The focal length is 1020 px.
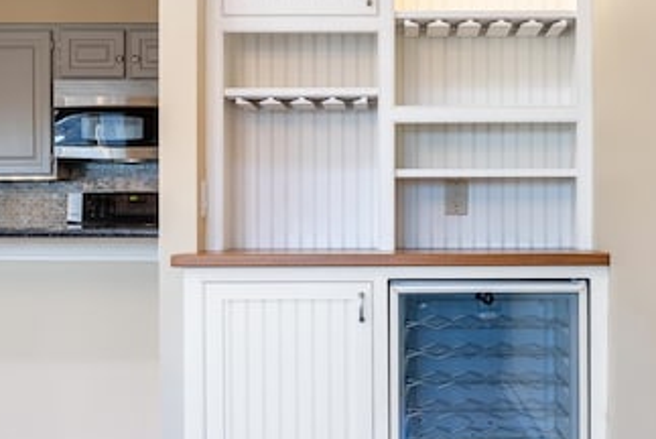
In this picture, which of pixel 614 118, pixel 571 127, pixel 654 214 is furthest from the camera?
pixel 571 127

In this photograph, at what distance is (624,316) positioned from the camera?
8.82 ft

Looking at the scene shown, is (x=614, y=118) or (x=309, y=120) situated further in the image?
(x=309, y=120)

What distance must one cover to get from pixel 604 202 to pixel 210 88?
1.28 meters

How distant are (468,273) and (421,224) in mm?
555

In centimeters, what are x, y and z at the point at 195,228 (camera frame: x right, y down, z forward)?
(-40, 3, 315)

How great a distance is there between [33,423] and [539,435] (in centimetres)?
168

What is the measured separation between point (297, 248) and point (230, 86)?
1.92ft

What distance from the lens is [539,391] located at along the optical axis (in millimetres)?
3119

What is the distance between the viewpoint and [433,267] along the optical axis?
2945 mm

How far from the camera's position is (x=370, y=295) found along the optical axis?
2.97 m

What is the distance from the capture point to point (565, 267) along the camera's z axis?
2.92 m

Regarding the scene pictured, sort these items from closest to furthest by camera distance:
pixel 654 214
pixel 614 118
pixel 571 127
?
pixel 654 214, pixel 614 118, pixel 571 127

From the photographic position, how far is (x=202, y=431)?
299cm

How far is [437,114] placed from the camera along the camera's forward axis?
10.6 ft

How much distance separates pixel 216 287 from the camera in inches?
118

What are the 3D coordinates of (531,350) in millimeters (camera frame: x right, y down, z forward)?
(631, 407, 3116)

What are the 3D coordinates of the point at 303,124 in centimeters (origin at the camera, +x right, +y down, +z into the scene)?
(-8, -32, 348)

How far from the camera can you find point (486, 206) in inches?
136

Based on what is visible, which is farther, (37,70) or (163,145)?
(37,70)

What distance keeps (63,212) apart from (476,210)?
322 cm

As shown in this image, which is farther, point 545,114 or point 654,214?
point 545,114

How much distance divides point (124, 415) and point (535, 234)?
4.96 feet
